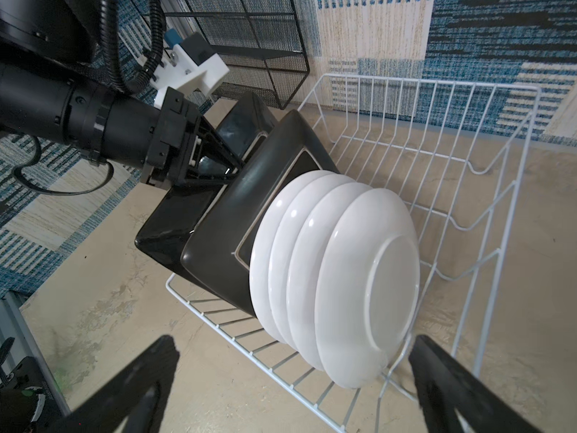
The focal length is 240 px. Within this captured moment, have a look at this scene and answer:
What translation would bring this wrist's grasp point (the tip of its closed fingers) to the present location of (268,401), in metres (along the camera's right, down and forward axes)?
(-0.028, 0.177, 0.228)

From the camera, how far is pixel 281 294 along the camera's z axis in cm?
21.9

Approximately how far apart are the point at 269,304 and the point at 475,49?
48.4 cm

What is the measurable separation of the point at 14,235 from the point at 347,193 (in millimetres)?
757

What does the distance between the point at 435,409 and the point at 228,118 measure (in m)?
0.296

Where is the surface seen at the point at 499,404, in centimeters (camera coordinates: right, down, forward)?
(5.4, 4.5, 6.1)

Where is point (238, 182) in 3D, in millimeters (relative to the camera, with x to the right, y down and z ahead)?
(-49, -32, 243)

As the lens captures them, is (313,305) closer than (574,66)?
Yes

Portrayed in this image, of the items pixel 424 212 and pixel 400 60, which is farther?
pixel 400 60

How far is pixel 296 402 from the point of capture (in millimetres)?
313

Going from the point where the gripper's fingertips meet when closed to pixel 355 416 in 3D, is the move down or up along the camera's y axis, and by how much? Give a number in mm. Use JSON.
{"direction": "down", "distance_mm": 172}

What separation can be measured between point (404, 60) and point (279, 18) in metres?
0.265

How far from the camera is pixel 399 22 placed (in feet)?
1.357

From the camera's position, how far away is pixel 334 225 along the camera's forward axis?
0.207 metres

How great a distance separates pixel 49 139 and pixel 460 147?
0.562 meters

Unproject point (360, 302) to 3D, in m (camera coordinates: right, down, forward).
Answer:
(0.063, 0.070, 0.213)

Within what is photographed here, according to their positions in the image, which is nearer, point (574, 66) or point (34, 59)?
point (34, 59)

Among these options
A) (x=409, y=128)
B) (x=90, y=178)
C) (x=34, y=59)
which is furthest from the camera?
(x=90, y=178)

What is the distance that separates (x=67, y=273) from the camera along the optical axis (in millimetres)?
560

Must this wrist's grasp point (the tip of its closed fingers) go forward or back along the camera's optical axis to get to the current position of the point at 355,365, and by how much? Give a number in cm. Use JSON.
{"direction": "forward", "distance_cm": 12.7}

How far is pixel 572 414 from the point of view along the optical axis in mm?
240

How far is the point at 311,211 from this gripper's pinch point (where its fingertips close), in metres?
0.134

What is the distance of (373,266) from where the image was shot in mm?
216

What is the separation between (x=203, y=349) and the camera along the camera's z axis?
1.253ft

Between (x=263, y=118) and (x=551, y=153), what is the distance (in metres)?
0.464

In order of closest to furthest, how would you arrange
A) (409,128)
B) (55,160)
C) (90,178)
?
(409,128)
(55,160)
(90,178)

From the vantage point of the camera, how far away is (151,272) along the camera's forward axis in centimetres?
49.1
